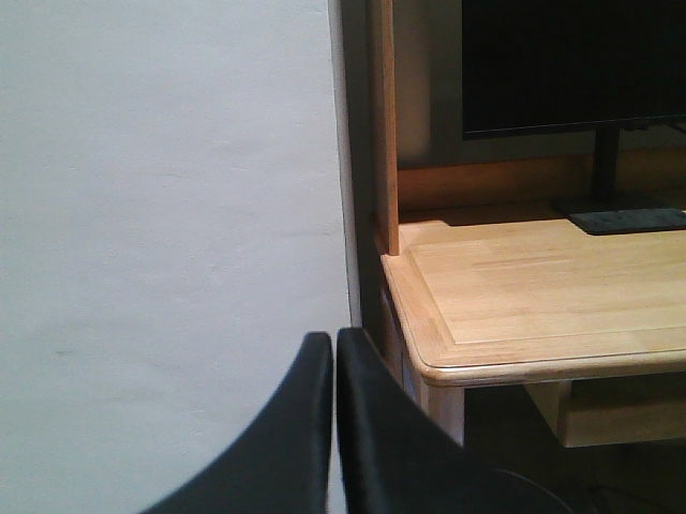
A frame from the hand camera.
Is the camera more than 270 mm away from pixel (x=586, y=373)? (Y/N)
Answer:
Y
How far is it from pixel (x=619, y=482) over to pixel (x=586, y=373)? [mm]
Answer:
around 890 mm
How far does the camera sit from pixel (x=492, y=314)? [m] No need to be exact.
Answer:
around 0.61 m
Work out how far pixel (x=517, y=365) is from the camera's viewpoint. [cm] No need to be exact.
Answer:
around 51 cm
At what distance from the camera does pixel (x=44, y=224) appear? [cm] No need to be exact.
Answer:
around 78 cm
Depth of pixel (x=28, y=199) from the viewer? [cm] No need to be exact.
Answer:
around 76 cm
